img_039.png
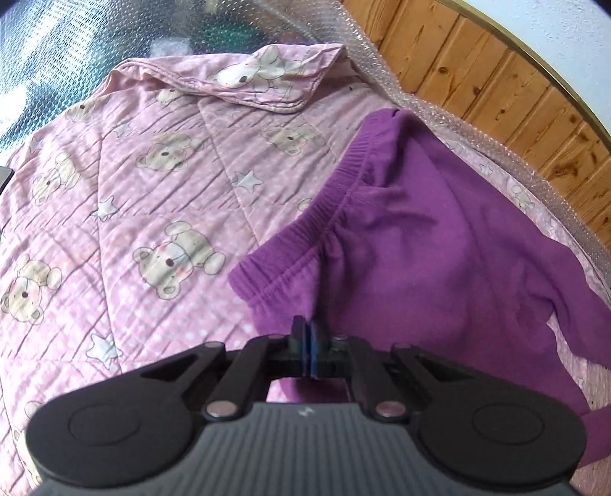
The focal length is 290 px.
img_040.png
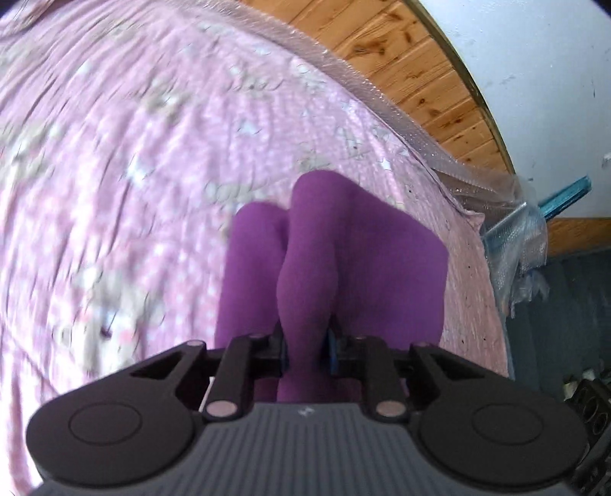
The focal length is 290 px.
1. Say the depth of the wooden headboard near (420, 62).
approximately 38.8 cm
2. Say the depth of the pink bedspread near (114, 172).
approximately 14.4 cm
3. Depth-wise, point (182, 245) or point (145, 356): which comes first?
point (145, 356)
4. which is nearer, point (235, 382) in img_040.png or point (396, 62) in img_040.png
point (235, 382) in img_040.png
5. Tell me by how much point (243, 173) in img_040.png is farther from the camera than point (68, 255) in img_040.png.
approximately 11.1 cm
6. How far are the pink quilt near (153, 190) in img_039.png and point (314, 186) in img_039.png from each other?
approximately 14.9 cm
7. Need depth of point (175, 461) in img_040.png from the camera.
approximately 4.1 cm
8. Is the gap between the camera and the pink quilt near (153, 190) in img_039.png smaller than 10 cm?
no
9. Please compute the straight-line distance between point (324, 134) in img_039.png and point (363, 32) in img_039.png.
approximately 20.3 cm
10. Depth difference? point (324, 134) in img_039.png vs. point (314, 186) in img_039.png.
approximately 4.5 cm
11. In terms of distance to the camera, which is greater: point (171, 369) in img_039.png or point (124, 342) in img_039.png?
point (124, 342) in img_039.png
